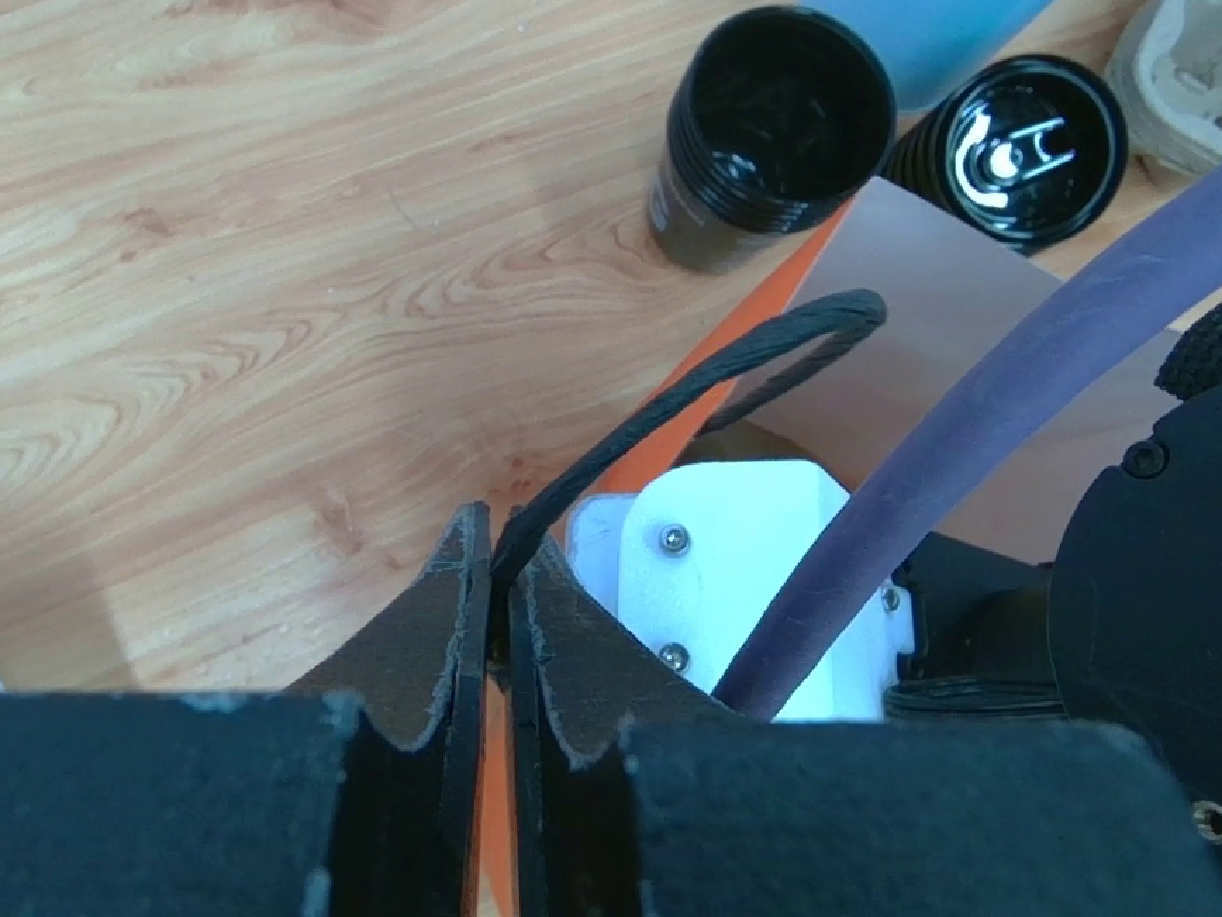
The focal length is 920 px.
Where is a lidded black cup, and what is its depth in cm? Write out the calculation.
Location: (1029, 145)
Edge pixels: (944, 100), (1114, 194)
Size in pixels = √((1114 − 944)² + (194 − 100)²) = 194 px
Actual size ≈ 9.0 cm
Depth = focal length × actual size / size in pixels = 920 × 9.0 / 194 = 42.7 cm
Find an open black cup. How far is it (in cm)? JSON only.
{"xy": [770, 135], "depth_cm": 44.3}
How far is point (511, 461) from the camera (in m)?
0.457
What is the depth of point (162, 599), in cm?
42.9
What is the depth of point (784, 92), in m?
0.421
